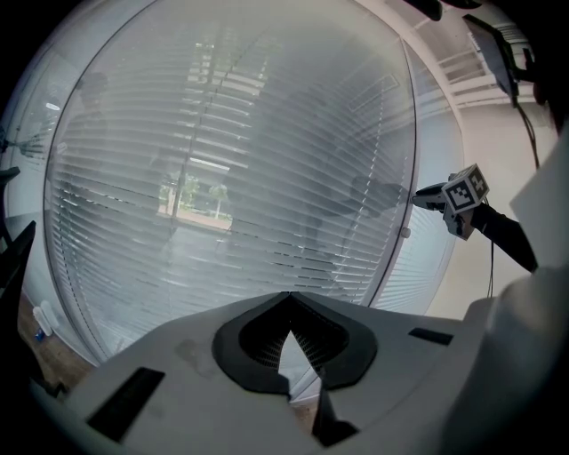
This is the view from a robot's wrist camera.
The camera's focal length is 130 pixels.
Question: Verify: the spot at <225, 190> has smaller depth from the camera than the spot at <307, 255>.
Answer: yes

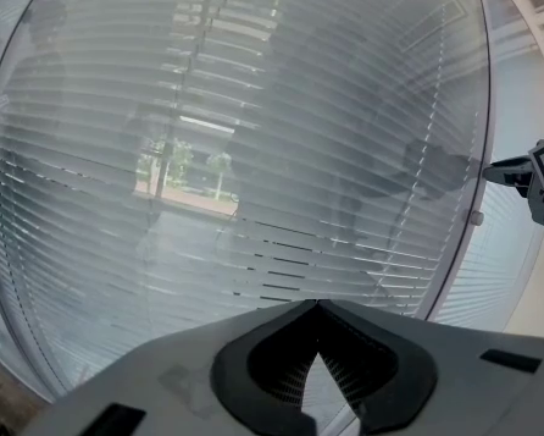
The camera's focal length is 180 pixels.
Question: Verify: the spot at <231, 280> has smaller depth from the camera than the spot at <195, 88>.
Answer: no

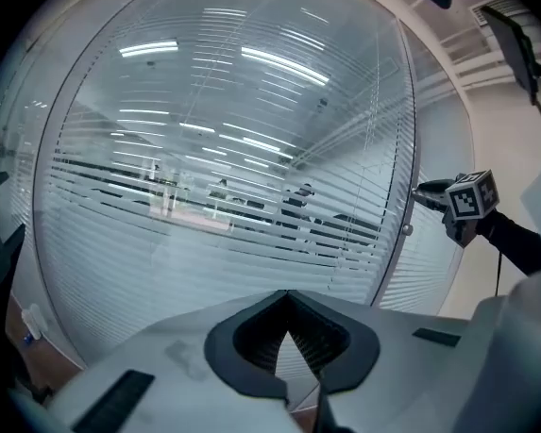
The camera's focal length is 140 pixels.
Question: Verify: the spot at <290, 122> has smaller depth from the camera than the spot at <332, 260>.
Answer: yes

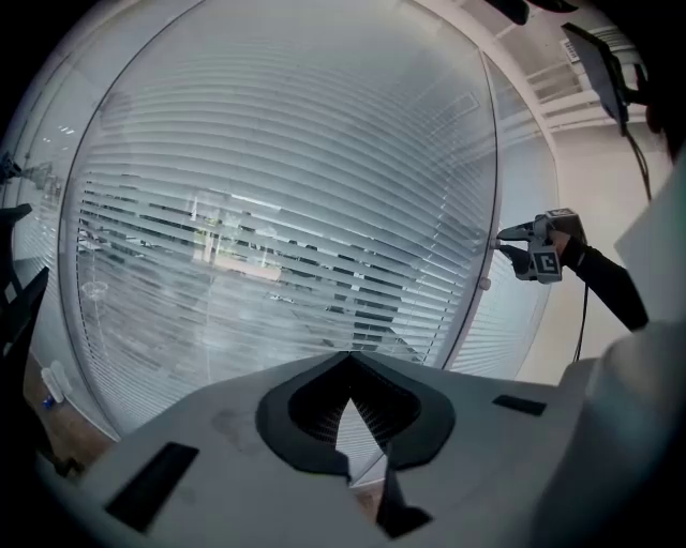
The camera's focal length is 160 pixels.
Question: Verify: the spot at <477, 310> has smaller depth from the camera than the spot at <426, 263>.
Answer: no

